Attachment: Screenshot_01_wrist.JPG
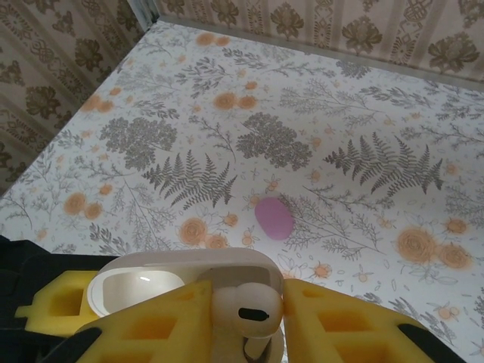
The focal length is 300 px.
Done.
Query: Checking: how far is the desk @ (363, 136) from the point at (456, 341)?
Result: Around 0.275m
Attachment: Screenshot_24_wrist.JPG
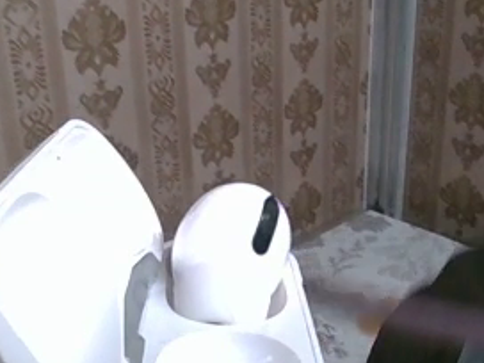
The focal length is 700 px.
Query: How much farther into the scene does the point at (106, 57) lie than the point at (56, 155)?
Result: Around 0.579m
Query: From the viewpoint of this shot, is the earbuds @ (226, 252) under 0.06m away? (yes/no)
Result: No
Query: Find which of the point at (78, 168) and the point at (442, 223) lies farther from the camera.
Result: The point at (442, 223)
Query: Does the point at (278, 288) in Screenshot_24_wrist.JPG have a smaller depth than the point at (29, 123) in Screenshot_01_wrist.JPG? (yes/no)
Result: Yes
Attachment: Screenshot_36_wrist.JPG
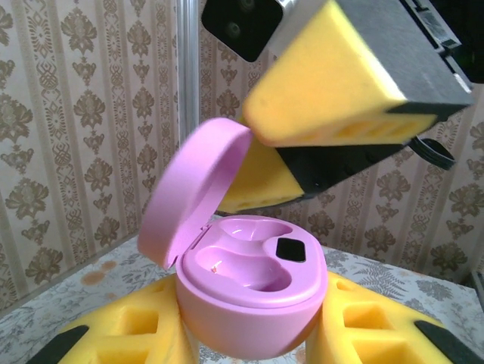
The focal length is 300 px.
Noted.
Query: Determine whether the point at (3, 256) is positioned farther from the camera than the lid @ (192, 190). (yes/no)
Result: Yes
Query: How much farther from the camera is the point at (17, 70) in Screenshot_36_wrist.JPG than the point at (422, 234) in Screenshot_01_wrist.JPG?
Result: 0.082m
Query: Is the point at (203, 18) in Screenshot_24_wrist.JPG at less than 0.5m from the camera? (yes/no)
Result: No
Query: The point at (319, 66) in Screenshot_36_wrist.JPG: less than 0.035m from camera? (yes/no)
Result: No
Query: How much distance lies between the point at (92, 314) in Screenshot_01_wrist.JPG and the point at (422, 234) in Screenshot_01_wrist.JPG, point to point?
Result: Around 0.384m
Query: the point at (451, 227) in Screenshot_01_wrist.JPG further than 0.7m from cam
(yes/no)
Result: No
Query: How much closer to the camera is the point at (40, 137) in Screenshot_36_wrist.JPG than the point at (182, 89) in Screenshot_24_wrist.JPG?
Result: 0.235m
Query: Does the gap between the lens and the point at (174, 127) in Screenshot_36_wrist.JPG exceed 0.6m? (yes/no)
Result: Yes
